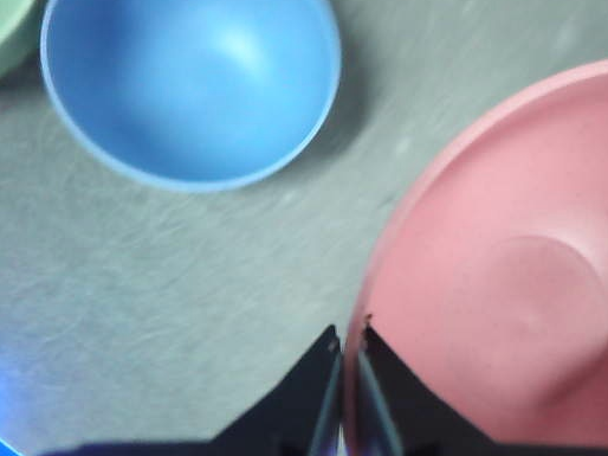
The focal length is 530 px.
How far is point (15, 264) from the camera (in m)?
0.316
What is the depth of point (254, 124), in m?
0.332
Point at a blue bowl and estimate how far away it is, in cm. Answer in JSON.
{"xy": [191, 65], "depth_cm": 33.6}
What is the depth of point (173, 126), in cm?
32.2
